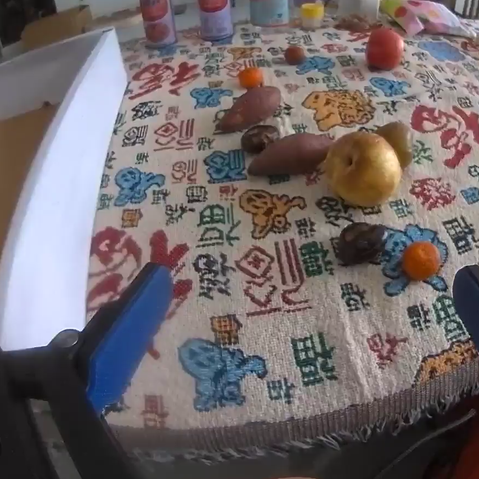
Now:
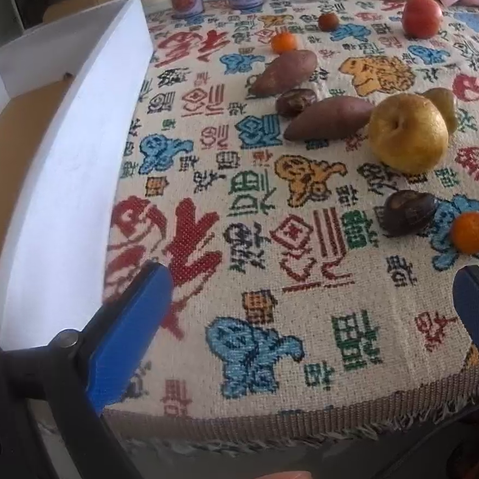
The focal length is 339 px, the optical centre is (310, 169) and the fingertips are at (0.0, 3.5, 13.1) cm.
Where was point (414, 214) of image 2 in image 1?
[364, 246]
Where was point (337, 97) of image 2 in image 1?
[298, 133]
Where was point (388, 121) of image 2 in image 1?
[343, 158]
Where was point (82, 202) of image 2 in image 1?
[64, 231]
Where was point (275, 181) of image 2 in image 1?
[240, 214]
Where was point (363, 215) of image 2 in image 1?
[320, 246]
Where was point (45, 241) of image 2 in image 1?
[33, 269]
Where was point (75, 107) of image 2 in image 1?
[58, 139]
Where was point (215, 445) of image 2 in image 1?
[191, 454]
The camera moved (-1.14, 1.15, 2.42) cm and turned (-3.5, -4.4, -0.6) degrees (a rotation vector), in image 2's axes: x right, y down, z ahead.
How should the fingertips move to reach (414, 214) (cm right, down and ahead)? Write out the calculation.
In image 1: (364, 246)
Lens distortion: too large to triangulate
Estimated depth ≈ 22.4 cm
Right of the camera ≈ 7.1 cm
Down from the camera ≈ 3.1 cm
Offset = (right, down, depth) - fingertips = (7.1, 3.1, 22.4) - (0.0, 3.5, 13.1) = (7.1, -0.4, 9.3) cm
Between the fingers? no
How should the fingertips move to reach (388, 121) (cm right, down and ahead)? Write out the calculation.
In image 1: (343, 158)
Lens distortion: too large to triangulate
Estimated depth ≈ 26.5 cm
Right of the camera ≈ 6.2 cm
Down from the camera ≈ -3.9 cm
Offset = (right, down, depth) - fingertips = (6.2, -3.9, 26.5) - (0.0, 3.5, 13.1) = (6.2, -7.4, 13.4) cm
Between the fingers? no
